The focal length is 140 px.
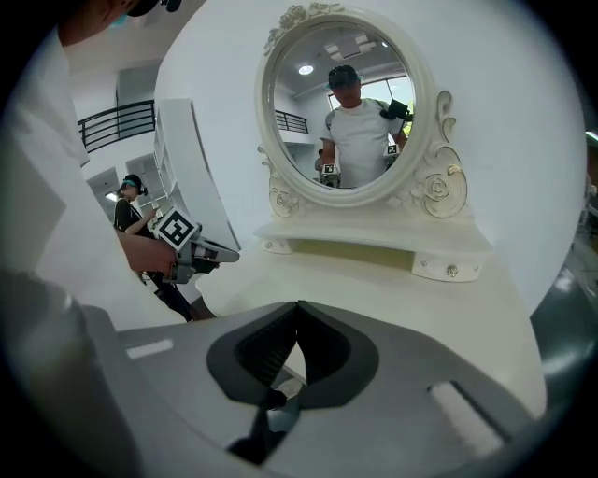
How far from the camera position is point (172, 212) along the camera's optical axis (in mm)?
220

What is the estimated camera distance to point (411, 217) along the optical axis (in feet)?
1.077

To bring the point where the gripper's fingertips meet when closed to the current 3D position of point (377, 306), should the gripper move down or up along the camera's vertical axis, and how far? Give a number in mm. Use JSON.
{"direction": "down", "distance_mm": 94}

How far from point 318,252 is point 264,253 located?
0.766 feet

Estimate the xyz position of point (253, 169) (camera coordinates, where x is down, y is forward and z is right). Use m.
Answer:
(-0.336, 0.652, -0.228)

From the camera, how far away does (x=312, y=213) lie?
1.711ft

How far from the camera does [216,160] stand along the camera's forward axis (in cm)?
82.1

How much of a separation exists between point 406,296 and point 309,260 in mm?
299

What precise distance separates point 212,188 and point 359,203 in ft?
3.586

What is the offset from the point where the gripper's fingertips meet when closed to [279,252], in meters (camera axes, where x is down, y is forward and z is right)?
(0.011, 0.443, -0.069)

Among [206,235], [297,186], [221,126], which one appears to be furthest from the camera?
[206,235]

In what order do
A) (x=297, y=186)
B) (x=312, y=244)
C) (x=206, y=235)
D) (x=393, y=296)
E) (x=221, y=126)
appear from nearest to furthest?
(x=393, y=296) → (x=297, y=186) → (x=312, y=244) → (x=221, y=126) → (x=206, y=235)

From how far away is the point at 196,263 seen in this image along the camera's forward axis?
0.925 feet

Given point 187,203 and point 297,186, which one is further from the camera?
point 187,203

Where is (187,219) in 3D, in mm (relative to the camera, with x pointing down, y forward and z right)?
(-33, 237, -222)

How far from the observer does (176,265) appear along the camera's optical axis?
0.246 m

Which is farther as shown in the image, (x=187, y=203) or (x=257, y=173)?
(x=187, y=203)

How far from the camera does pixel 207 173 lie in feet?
3.095

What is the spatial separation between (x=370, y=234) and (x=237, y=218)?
0.936 m

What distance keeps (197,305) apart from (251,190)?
920mm

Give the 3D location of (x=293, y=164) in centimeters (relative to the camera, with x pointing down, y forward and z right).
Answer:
(-26.8, 49.5, -2.0)

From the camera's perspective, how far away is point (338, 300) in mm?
299

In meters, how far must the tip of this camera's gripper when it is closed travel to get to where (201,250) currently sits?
0.268

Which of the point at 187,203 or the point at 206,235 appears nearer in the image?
the point at 187,203

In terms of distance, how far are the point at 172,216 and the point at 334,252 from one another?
456 millimetres

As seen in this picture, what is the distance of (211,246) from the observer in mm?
295

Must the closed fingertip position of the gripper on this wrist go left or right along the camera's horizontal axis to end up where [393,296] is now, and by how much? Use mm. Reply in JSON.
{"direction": "right", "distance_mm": 213}
